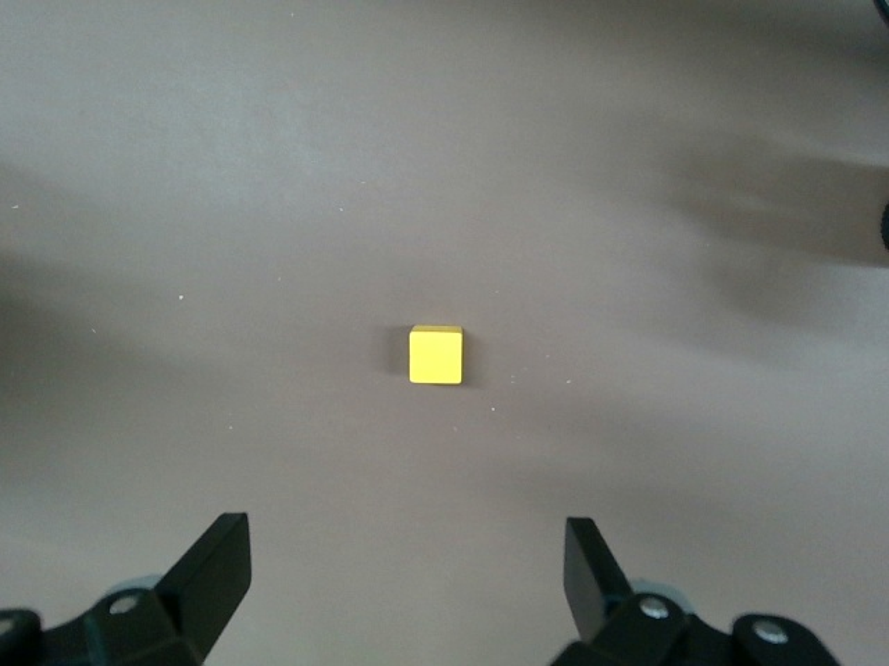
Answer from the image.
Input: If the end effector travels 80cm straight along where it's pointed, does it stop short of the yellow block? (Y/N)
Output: N
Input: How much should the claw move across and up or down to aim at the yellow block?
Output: right 0.3cm, up 0.8cm
